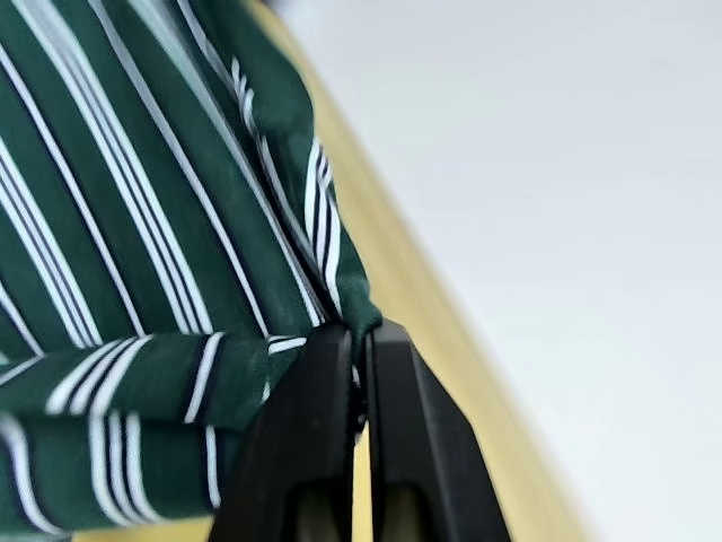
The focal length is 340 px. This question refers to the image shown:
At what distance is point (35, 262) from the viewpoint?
0.15 m

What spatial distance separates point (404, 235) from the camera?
0.58m

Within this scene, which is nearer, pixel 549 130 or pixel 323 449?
pixel 323 449

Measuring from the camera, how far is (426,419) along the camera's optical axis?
0.06 m

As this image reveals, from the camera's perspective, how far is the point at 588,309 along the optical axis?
1.521 ft

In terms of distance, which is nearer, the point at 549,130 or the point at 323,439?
the point at 323,439

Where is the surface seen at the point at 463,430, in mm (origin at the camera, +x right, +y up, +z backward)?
(19, -26, -63)

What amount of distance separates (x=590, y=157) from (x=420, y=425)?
0.52 metres

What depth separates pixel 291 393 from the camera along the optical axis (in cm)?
6.7

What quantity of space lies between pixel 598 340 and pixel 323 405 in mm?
513

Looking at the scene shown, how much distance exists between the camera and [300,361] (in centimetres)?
7.4

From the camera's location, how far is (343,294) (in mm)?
95

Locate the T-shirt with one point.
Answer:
(147, 226)

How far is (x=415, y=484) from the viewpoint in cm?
5.4

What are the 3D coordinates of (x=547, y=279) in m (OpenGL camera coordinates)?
(0.267, 0.017, -0.489)

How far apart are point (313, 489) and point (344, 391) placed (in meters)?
0.02
